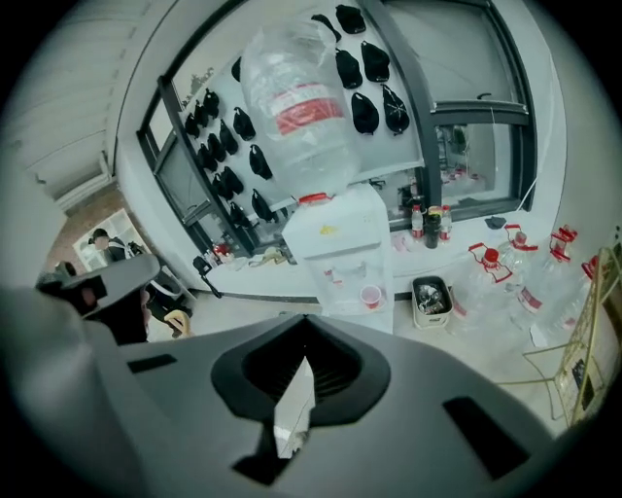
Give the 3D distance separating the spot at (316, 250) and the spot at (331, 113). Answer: approx. 36.7 centimetres
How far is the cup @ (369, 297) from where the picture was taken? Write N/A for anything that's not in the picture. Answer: approx. 53.4 centimetres
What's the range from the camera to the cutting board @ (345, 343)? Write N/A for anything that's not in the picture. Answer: N/A
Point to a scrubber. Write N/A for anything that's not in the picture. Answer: N/A
